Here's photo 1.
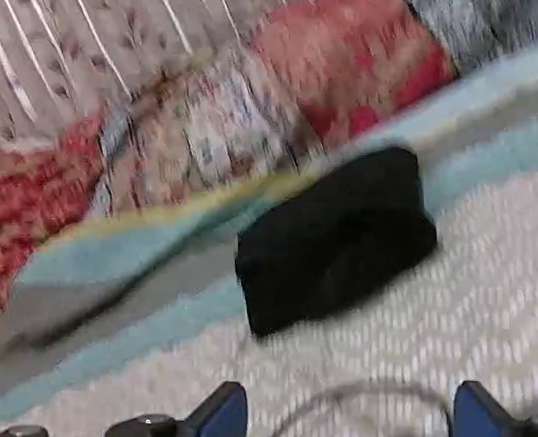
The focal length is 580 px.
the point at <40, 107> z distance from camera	150.5 centimetres.
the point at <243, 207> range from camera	79.9 centimetres.
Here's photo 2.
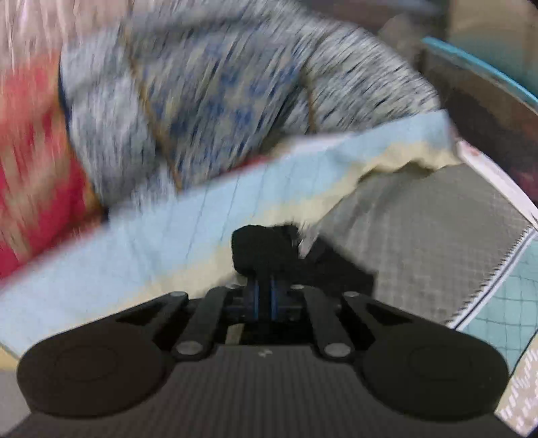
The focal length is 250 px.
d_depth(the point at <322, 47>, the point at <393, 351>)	20.5 centimetres.
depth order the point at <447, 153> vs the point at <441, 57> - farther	The point at <441, 57>.
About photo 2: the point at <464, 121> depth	33.0 centimetres.
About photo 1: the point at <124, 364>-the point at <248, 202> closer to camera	The point at <124, 364>.
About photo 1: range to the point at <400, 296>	48.1 centimetres.
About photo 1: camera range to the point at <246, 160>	81.6 centimetres.
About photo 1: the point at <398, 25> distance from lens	78.9 centimetres.
